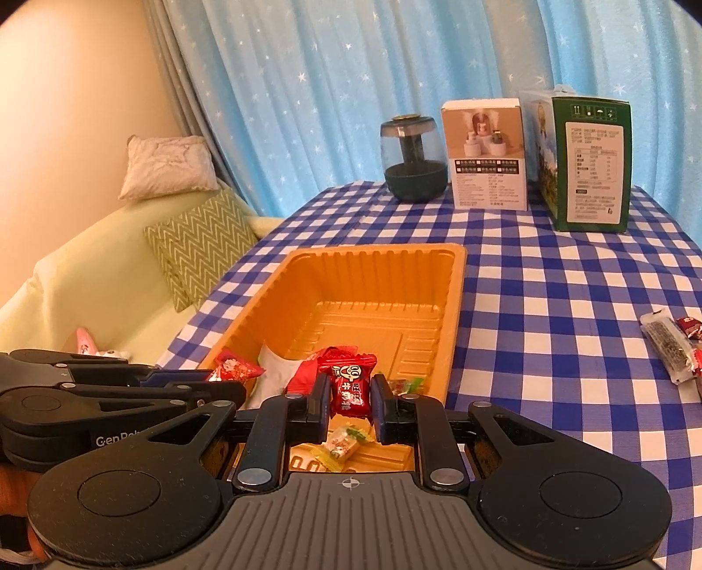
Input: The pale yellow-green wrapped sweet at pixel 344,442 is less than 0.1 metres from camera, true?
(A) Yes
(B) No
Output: B
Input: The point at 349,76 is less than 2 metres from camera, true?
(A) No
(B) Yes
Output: B
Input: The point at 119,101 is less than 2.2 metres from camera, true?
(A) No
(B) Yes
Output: B
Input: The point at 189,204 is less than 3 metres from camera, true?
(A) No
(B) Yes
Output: B
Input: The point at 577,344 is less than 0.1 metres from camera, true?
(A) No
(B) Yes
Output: A
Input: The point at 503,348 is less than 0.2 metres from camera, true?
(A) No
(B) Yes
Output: A
